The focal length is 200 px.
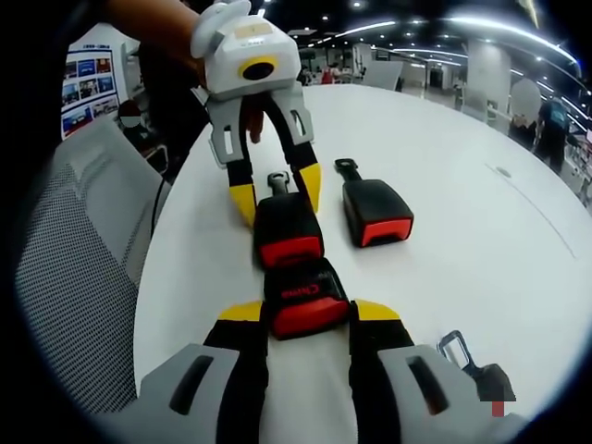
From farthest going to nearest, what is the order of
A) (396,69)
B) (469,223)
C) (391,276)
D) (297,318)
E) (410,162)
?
1. (396,69)
2. (410,162)
3. (469,223)
4. (391,276)
5. (297,318)

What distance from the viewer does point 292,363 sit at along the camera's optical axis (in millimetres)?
95

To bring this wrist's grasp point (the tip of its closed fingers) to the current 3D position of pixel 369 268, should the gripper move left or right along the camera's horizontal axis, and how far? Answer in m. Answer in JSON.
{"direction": "right", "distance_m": 0.047}

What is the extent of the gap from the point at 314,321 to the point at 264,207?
0.328 feet

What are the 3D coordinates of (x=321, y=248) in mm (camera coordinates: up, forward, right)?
(-20, 136, 13)

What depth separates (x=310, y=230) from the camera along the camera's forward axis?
0.135 meters

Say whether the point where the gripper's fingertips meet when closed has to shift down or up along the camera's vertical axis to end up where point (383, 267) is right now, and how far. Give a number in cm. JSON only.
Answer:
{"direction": "up", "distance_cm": 2.5}

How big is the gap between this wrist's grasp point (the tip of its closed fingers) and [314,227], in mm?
58

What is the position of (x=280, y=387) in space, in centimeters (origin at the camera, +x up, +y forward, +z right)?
(-9.9, 8.4, -1.3)

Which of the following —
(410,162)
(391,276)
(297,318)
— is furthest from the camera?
(410,162)

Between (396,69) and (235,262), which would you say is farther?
(396,69)

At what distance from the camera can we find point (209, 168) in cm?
31.5

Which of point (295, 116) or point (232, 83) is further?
point (295, 116)

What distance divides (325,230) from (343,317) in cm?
8.4

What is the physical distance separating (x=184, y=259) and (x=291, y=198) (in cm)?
12.2

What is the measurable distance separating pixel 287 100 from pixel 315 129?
0.846ft

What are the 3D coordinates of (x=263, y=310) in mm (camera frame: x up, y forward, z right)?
(-49, 96, -21)

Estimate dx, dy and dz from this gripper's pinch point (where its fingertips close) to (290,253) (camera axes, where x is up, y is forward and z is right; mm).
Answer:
(39, 6, -12)

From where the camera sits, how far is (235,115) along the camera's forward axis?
0.485 feet

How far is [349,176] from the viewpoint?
0.220 m

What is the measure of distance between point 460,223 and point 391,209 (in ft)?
0.318

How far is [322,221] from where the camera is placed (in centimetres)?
18.3

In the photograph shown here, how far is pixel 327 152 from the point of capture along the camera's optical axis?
29.8 centimetres

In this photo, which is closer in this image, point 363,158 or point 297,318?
point 297,318

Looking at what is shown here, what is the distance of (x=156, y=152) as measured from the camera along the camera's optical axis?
1.380m

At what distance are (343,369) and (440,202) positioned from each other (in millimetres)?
196

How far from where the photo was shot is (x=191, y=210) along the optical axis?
0.227m
